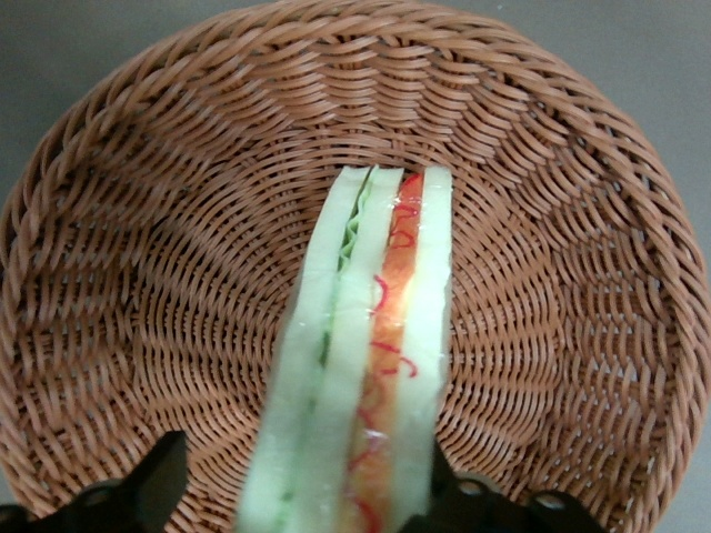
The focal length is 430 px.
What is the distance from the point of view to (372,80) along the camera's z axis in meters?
0.170

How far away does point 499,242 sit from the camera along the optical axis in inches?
7.97

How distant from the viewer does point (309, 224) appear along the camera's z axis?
0.202 meters

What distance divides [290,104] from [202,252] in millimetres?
79

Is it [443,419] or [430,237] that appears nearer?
[430,237]

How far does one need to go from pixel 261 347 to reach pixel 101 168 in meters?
0.104

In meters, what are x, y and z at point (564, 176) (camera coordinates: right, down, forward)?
(0.084, -0.039, 0.175)

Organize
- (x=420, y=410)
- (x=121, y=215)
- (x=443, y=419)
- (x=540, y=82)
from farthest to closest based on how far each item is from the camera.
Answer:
(x=443, y=419)
(x=121, y=215)
(x=540, y=82)
(x=420, y=410)

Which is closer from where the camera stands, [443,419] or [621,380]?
[621,380]

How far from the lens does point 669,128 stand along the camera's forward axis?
211 millimetres

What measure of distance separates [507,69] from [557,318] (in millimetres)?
122

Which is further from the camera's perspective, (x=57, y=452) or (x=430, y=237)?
(x=57, y=452)

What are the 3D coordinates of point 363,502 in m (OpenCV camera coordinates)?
(0.001, 0.061, 0.113)

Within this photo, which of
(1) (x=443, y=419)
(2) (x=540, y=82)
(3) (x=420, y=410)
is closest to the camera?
(3) (x=420, y=410)

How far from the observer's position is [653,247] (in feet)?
0.539

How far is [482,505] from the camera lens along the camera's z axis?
10.0cm

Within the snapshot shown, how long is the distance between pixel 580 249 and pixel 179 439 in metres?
0.179

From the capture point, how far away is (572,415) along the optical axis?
21.1 centimetres

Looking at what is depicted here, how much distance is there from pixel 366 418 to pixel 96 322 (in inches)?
5.68

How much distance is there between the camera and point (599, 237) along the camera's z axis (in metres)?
0.182

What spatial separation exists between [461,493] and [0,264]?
178 millimetres

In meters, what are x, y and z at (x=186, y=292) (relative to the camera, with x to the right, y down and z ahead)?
(-0.083, 0.010, 0.206)

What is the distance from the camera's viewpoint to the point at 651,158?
156 millimetres
